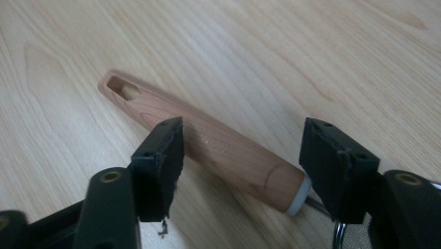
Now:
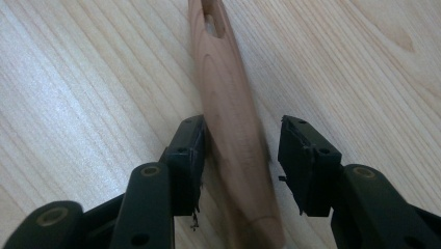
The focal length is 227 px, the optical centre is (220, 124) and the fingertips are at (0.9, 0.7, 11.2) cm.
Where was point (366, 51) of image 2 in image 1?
[382, 31]
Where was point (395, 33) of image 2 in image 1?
[406, 17]
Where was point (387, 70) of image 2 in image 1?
[405, 44]
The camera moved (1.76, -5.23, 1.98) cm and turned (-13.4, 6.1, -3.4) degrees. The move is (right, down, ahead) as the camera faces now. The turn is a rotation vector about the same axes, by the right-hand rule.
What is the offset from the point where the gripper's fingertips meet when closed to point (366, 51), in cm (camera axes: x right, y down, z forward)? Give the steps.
Same point in image 1: (382, 31)
Lens distortion: small
Corrected for the turn = (382, 31) rotated by (13.4, -6.1, 3.4) degrees = (372, -19)
Shift in y = -19 - 51 = -70 px
Pixels from centre = -19 - 124 = -143 px
Depth = (focal length * move down - pixels from centre * move ahead) / shift = (227 * (-5.23) - (-143) * 1.98) / (-70) = (-1187.21 - (-283.14)) / (-70) = -904.07 / (-70) = 12.9 cm
Right of the camera = (x - centre x) * depth / focal length = (366 - 220) * 12.9 / 227 = 8.3 cm
Down from the camera = (y - centre y) * depth / focal length = (51 - 124) * 12.9 / 227 = -4.1 cm
Offset = (right, down, depth) - fingertips = (8.3, -4.1, 12.9) - (0.9, 0.7, 11.2) = (7.4, -4.8, 1.7) cm
Would the fingertips close on that exact spot? no
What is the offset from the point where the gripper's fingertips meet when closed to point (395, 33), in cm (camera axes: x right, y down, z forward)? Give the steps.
Same point in image 1: (406, 17)
Lens distortion: small
Corrected for the turn = (406, 17) rotated by (13.4, -6.1, 3.4) degrees = (399, -32)
Shift in y = -32 - 33 = -65 px
Pixels from centre = -32 - 124 = -156 px
Depth = (focal length * move down - pixels from centre * move ahead) / shift = (227 * (-5.23) - (-156) * 1.98) / (-65) = (-1187.21 - (-308.88)) / (-65) = -878.33 / (-65) = 13.5 cm
Right of the camera = (x - centre x) * depth / focal length = (395 - 220) * 13.5 / 227 = 10.4 cm
Down from the camera = (y - centre y) * depth / focal length = (33 - 124) * 13.5 / 227 = -5.4 cm
Offset = (right, down, depth) - fingertips = (10.4, -5.4, 13.5) - (0.9, 0.7, 11.2) = (9.5, -6.1, 2.3) cm
Would the fingertips close on that exact spot? no
